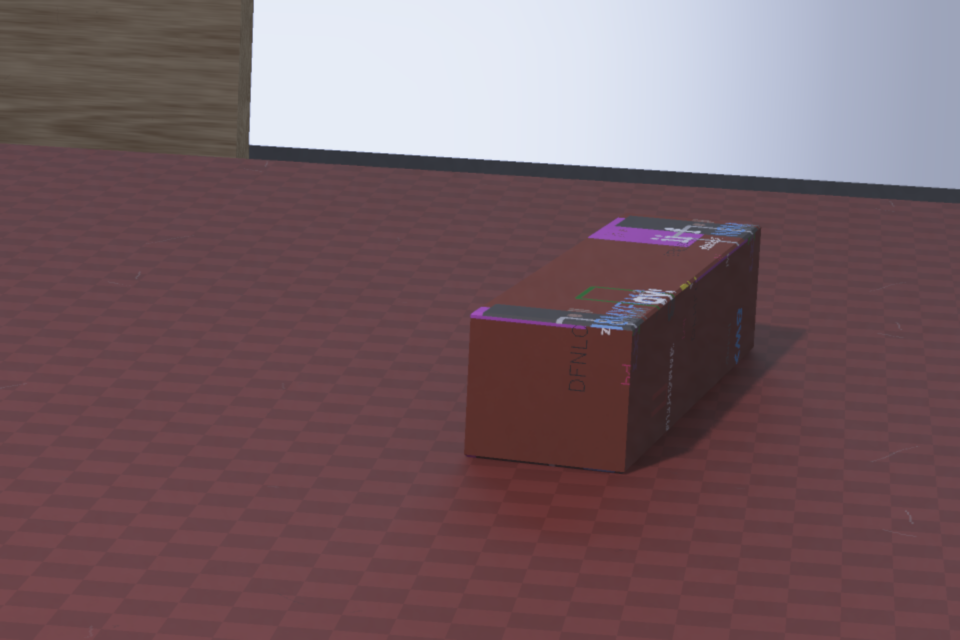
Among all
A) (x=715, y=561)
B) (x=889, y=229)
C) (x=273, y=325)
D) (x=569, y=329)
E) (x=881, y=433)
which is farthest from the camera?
(x=889, y=229)

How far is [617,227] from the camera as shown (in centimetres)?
108.8

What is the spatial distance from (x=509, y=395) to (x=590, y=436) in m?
0.025

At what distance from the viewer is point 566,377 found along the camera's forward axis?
938mm

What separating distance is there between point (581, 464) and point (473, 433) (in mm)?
32

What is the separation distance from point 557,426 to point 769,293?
285 millimetres

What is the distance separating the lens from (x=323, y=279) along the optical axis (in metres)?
1.199

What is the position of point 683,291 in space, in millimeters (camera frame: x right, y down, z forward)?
(59, -8, 993)

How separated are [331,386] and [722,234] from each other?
14.1 centimetres

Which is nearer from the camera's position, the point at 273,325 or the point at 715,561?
the point at 715,561

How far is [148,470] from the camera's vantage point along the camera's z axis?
36.19 inches

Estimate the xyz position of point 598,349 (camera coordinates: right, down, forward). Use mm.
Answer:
(32, 8, 934)

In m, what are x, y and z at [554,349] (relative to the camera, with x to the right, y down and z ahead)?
(0.020, 0.008, 0.938)

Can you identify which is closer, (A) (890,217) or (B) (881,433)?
(B) (881,433)

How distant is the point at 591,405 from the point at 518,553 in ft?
0.306

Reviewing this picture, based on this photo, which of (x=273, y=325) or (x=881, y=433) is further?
(x=273, y=325)

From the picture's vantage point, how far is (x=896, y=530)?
2.931ft

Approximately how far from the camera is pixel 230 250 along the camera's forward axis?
1245mm

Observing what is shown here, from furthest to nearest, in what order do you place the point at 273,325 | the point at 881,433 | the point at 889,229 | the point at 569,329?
the point at 889,229 → the point at 273,325 → the point at 881,433 → the point at 569,329

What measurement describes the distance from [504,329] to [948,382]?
19.8 centimetres

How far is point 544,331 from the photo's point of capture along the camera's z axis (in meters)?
0.937

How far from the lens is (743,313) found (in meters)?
1.090

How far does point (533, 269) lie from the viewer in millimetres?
1236
